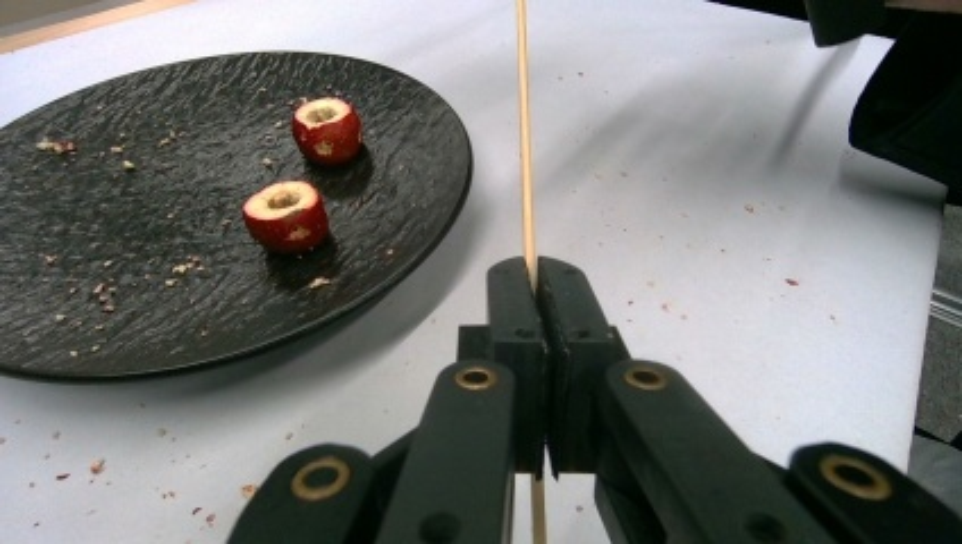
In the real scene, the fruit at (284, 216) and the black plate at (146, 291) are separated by 0.05 m, point to point.
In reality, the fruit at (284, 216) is 0.03 m wide.
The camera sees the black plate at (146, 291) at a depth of 0.17 m.
